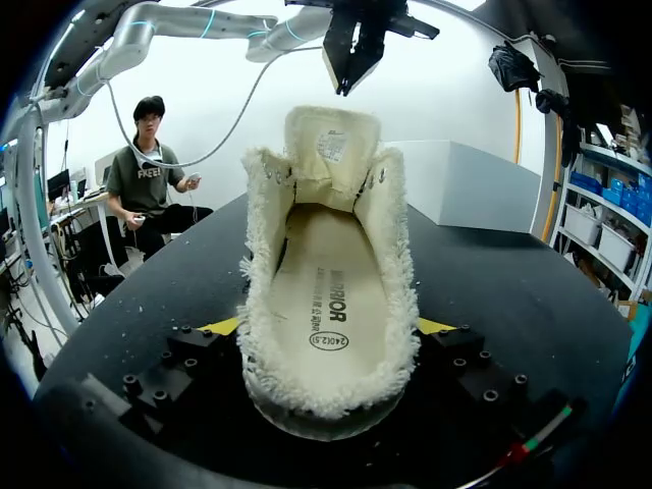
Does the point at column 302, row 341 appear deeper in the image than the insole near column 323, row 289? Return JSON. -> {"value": false}
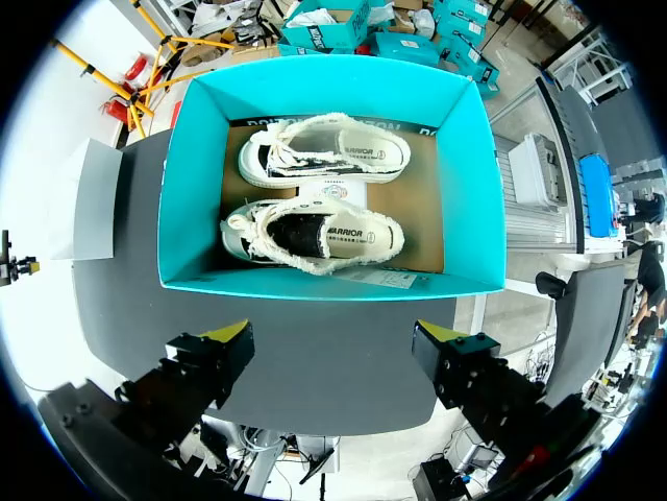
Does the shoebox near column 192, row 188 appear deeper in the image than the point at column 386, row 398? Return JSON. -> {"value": false}
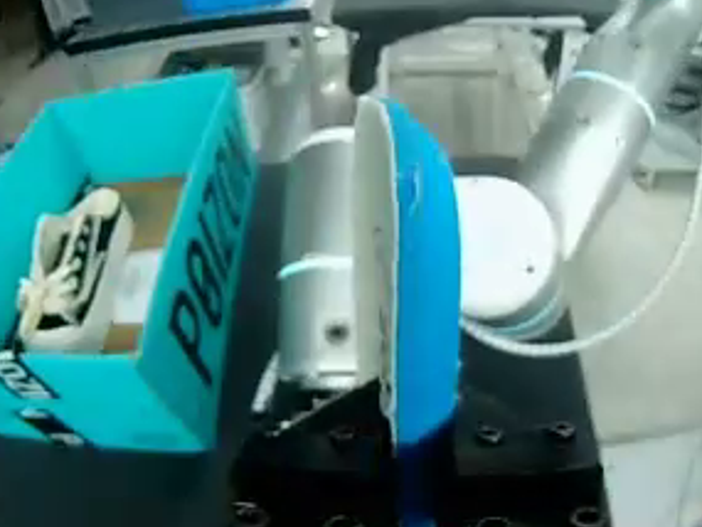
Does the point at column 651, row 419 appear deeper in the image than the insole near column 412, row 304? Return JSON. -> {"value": true}
